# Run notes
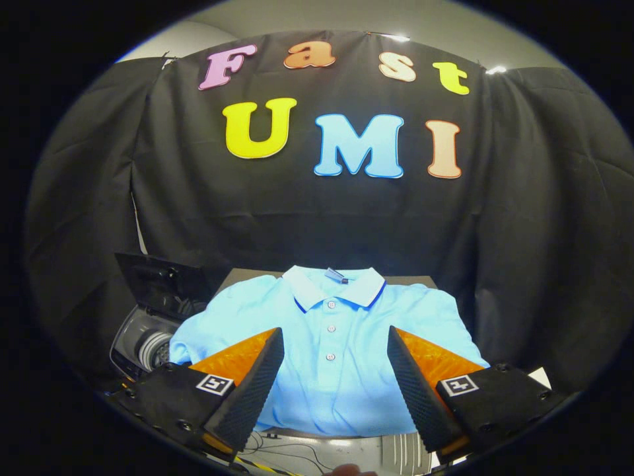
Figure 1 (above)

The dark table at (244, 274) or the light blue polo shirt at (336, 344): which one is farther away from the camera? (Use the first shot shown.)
The dark table
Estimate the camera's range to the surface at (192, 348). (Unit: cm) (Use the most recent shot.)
17.1 centimetres
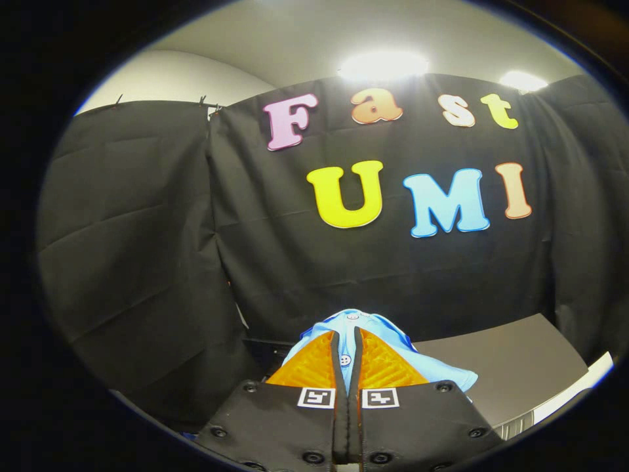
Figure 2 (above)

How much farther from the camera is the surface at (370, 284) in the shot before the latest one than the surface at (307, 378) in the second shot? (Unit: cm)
22.1 centimetres
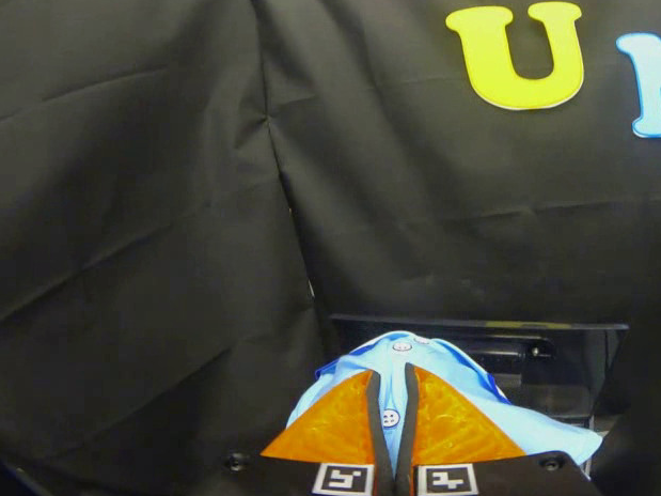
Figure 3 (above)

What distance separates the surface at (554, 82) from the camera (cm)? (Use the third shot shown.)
59.1 centimetres
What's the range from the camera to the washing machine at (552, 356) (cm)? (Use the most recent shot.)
32.4 centimetres
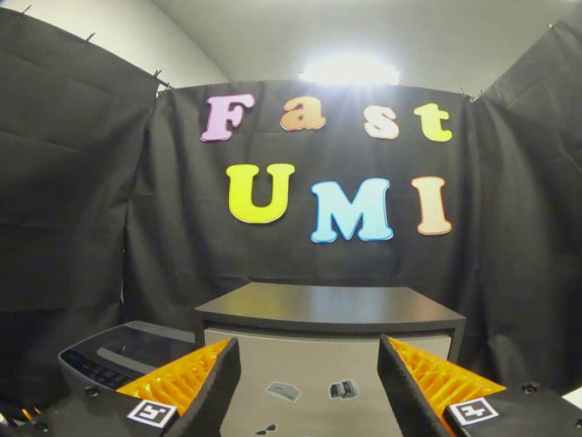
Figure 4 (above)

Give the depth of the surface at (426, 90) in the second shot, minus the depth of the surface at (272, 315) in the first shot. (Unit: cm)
43.6 centimetres
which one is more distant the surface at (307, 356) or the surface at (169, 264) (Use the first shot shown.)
The surface at (169, 264)
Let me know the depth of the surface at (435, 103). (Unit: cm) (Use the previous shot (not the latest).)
72.5 centimetres
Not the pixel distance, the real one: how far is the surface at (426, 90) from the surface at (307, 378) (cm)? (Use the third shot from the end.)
118.9 centimetres
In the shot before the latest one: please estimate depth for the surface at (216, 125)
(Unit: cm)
71.3 centimetres
